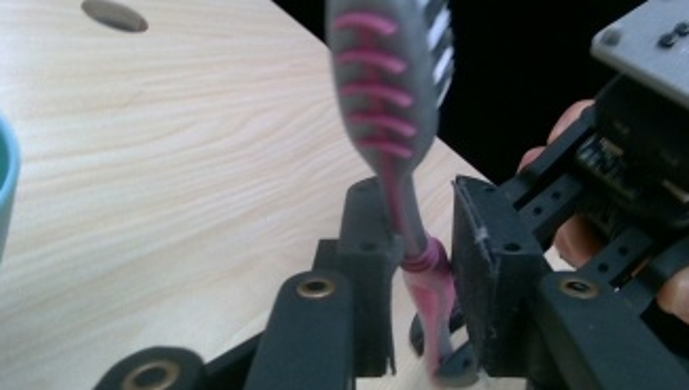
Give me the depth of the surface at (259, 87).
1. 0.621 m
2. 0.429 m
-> 2
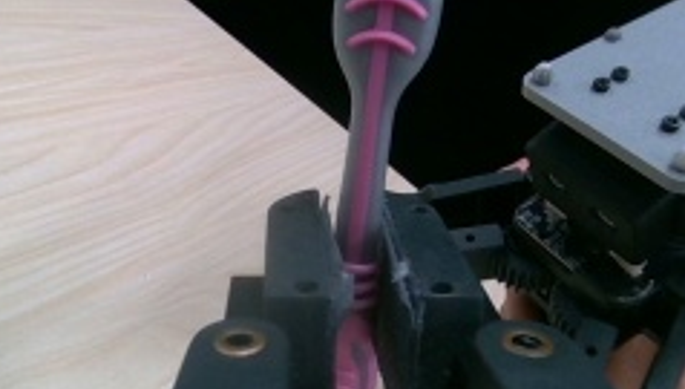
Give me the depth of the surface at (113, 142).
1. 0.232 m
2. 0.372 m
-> 2
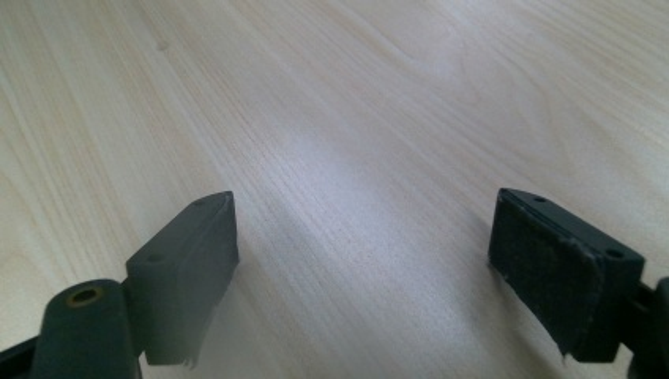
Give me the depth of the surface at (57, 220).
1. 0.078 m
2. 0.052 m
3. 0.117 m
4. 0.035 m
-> 3
